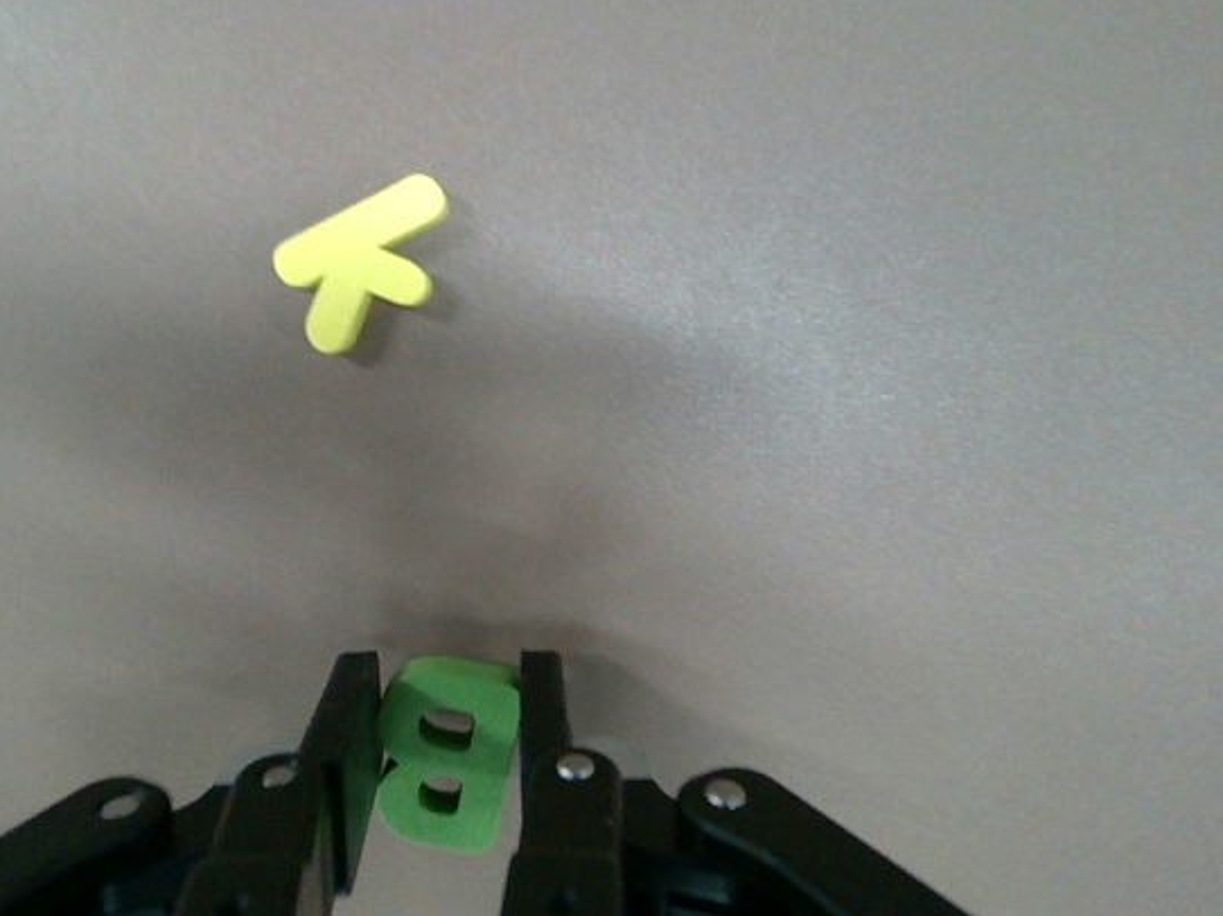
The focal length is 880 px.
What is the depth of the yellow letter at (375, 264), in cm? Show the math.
True size ≈ 2.0 cm
Edge pixels: (346, 207), (397, 305)
Apparent size = √((397 − 346)² + (305 − 207)²) = 110 px
Depth = focal length × true size / apparent size = 880 × 2.0 / 110 = 16.0 cm
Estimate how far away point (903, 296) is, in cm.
15.9
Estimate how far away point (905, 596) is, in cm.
16.1
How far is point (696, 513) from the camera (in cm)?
16.2
